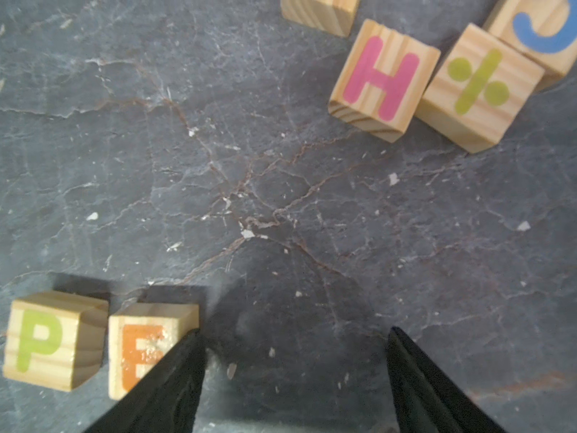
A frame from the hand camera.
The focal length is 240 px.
- Check: the dark grey stone-patterned desk seen at (293, 195) nearer than 200 mm to camera? (Y/N)
- Y
- What depth would a depth sensor at the camera report for pixel (313, 267), in millimetres? Reply in plain English.
- Around 102 mm.
- Measure pixel (259, 165) to the dark grey stone-patterned desk seen at (293, 195), straight line. Give it in millimetres. Reply in plain English.
- That's roughly 19 mm.
- How far away from the viewer does pixel (124, 151) sit, in millimetres? Reply in plain English.
- Roughly 111 mm from the viewpoint.
- In three-dimensional space, how far apart are pixel (124, 151) and pixel (418, 161), in millimetres? Reply in plain English.
- Roughly 128 mm in a straight line.
